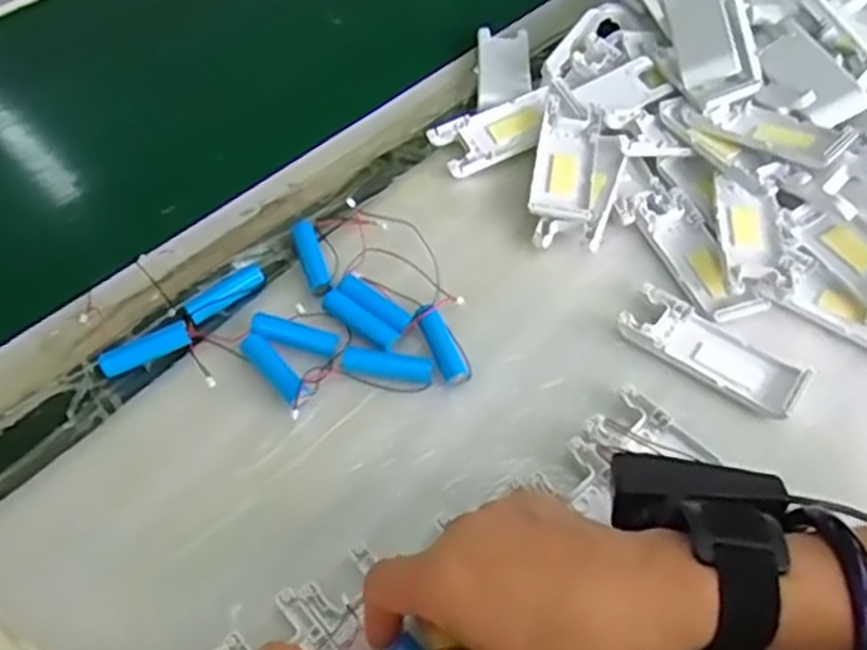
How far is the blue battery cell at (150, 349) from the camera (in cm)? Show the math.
Opposite edges: (99, 369), (188, 330)
Real size ≈ 5.4 cm
Size in the image = √((188 − 99)² + (369 − 330)²) = 97 px
Focal length ≈ 810 px
Distance from the camera = focal length × real size / size in the image = 810 × 5.4 / 97 = 45.1 cm
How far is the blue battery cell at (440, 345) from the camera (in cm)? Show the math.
Opposite edges: (423, 306), (462, 382)
Real size ≈ 4.8 cm
Size in the image = √((462 − 423)² + (382 − 306)²) = 85 px
Distance from the camera = focal length × real size / size in the image = 810 × 4.8 / 85 = 45.7 cm
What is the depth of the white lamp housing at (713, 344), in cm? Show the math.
Opposite edges: (622, 311), (794, 405)
Real size ≈ 11.0 cm
Size in the image = √((794 − 622)² + (405 − 311)²) = 196 px
Distance from the camera = focal length × real size / size in the image = 810 × 11.0 / 196 = 45.5 cm
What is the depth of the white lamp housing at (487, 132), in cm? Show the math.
Opposite edges: (427, 139), (548, 92)
Real size ≈ 8.8 cm
Size in the image = √((548 − 427)² + (139 − 92)²) = 130 px
Distance from the camera = focal length × real size / size in the image = 810 × 8.8 / 130 = 54.8 cm
